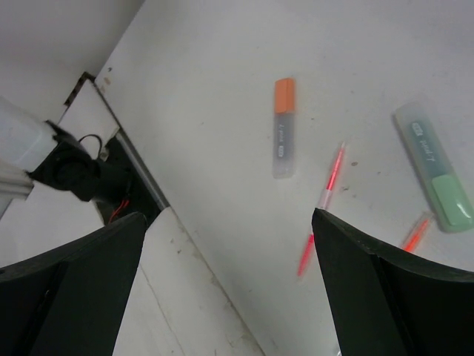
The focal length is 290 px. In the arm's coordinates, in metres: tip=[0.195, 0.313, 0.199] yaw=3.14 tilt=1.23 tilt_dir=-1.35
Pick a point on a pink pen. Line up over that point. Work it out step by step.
Pink pen: pixel (306, 261)
Where the gripper would land: (328, 241)
Error right in the image: about -0.023 m
Error up in the image: about -0.018 m
Image right, in the arm's axes = (cos(yaw), sin(yaw)) = (cos(3.14), sin(3.14)) = (-1.000, 0.002)
Image up, in the arm's axes = (-sin(yaw), cos(yaw)) = (-0.002, -1.000)
Move = error right * image right + error up * image up = -0.023 * (-1.000, 0.002) + (-0.018) * (-0.002, -1.000) = (0.023, 0.018) m
Target = tip + move = (0.195, 0.313) + (0.023, 0.018) = (0.218, 0.331) m
Distance to move = sqrt(0.023^2 + 0.018^2) = 0.029 m
Lined up before moving (within 0.02 m)? 0.029 >= 0.02, so no
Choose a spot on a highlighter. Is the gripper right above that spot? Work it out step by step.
Highlighter: pixel (445, 192)
Where the gripper would land: (328, 241)
Error right in the image: about 0.104 m
Error up in the image: about 0.033 m
Image right, in the arm's axes = (cos(yaw), sin(yaw)) = (cos(3.14), sin(3.14)) = (-1.000, 0.002)
Image up, in the arm's axes = (-sin(yaw), cos(yaw)) = (-0.002, -1.000)
Move = error right * image right + error up * image up = 0.104 * (-1.000, 0.002) + 0.033 * (-0.002, -1.000) = (-0.104, -0.033) m
Target = tip + move = (0.195, 0.313) + (-0.104, -0.033) = (0.091, 0.280) m
Distance to move = sqrt((-0.104)^2 + (-0.033)^2) = 0.109 m
Lined up (within 0.02 m)? 0.109 >= 0.02, so no
